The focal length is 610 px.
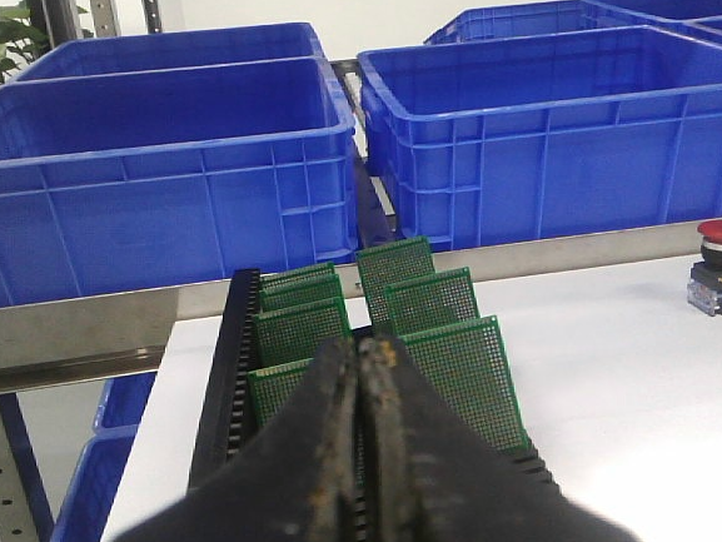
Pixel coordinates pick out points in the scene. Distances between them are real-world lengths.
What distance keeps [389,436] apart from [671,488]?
1.116ft

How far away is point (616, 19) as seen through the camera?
3.330 feet

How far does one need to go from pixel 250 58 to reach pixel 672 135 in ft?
2.409

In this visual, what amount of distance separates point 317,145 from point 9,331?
1.145ft

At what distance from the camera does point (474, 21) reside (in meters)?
1.783

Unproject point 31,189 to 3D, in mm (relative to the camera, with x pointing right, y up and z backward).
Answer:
(-290, 72, -540)

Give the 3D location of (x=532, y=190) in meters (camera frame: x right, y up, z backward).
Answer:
(0.173, 0.081, -0.620)

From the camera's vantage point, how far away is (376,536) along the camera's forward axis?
0.100 meters

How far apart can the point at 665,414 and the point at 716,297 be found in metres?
0.161

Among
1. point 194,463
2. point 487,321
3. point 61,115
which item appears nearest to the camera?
point 194,463

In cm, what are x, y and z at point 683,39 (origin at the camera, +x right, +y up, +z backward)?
(41.3, 29.6, -78.0)

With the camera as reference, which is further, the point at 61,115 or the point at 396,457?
the point at 61,115

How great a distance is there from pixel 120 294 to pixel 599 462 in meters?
0.445

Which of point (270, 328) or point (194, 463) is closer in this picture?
point (194, 463)

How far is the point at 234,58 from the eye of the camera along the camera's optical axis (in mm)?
1078

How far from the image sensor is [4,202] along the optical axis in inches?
21.41

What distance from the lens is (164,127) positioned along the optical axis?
825 mm

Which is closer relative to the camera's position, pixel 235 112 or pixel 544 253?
pixel 544 253

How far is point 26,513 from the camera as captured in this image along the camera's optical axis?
829 millimetres

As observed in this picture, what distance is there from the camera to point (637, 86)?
0.883 metres

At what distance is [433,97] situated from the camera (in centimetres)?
85.6

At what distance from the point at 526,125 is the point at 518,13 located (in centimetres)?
136.7

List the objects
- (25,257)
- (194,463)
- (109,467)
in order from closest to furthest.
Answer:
1. (194,463)
2. (25,257)
3. (109,467)
